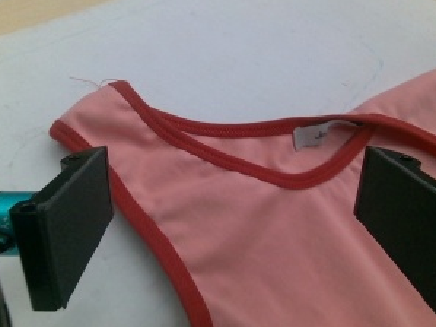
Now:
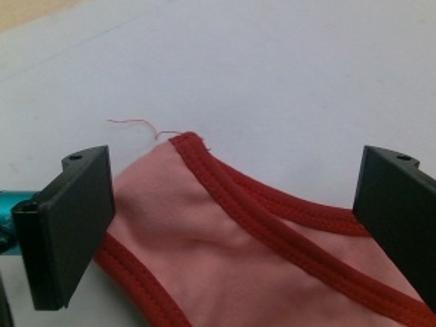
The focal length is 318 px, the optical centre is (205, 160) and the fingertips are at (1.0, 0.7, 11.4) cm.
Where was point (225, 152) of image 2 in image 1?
[147, 98]
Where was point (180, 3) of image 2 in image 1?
[122, 20]
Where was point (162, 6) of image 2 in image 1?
[110, 22]
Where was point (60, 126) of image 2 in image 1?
[38, 86]
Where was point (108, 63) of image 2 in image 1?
[71, 52]
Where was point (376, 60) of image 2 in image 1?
[257, 52]
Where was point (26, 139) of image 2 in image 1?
[15, 93]
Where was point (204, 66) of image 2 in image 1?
[136, 54]
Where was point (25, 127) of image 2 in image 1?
[14, 86]
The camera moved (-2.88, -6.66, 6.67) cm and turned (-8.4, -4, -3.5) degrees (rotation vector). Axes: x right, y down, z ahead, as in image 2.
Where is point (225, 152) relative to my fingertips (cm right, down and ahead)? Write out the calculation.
Same point in image 1: (147, 98)
Lens distortion: small
Without the rotation = (147, 98) rotated by (8.4, 4, 3.5) degrees = (173, 46)
Disparity in y = 46 - 152 = -106 px
Pixels from centre = 46 - 160 = -114 px
Depth = (focal length * move down - pixels from centre * move ahead) / disparity = (318 * (-6.66) - (-114) * 6.67) / (-106) = (-2117.88 - (-760.38)) / (-106) = -1357.5 / (-106) = 12.8 cm
Right of the camera = (x - centre x) * depth / focal length = (225 - 205) * 12.8 / 318 = 0.8 cm
Down from the camera = (y - centre y) * depth / focal length = (152 - 160) * 12.8 / 318 = -0.3 cm
Offset = (right, down, depth) - fingertips = (0.8, -0.3, 12.8) - (1.0, 0.7, 11.4) = (-0.2, -1.0, 1.4) cm
Is that point where the fingertips would close? no
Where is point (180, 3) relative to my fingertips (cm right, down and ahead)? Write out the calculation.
Same point in image 1: (122, 20)
Lens distortion: small
Without the rotation = (122, 20) rotated by (8.4, 4, 3.5) degrees = (150, -42)
Disparity in y = -42 - 3 = -45 px
Pixels from centre = -42 - 160 = -202 px
Depth = (focal length * move down - pixels from centre * move ahead) / disparity = (318 * (-6.66) - (-202) * 6.67) / (-45) = (-2117.88 - (-1347.34)) / (-45) = -770.54 / (-45) = 17.1 cm
Right of the camera = (x - centre x) * depth / focal length = (180 - 205) * 17.1 / 318 = -1.3 cm
Down from the camera = (y - centre y) * depth / focal length = (3 - 160) * 17.1 / 318 = -8.4 cm
Offset = (right, down, depth) - fingertips = (-1.3, -8.4, 17.1) - (1.0, 0.7, 11.4) = (-2.3, -9.1, 5.7) cm
Is that point where the fingertips would close? no
